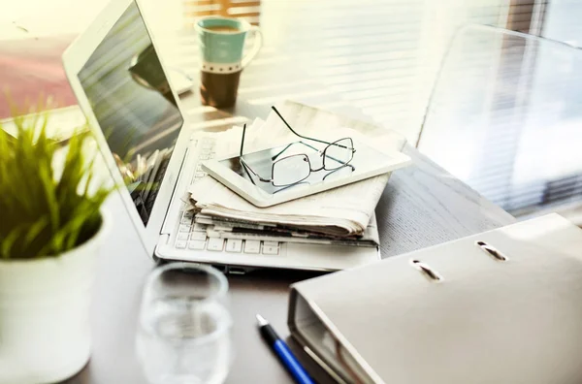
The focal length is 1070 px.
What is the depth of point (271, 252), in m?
1.205
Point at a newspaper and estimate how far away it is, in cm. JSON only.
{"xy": [303, 210], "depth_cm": 122.9}
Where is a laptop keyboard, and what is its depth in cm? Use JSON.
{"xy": [199, 231], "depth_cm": 122.9}
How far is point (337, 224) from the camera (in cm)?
120.7
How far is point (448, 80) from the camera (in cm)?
182.9
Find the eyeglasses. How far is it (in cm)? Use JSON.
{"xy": [302, 161], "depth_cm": 133.1}
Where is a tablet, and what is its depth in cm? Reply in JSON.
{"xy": [291, 184], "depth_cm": 127.3}
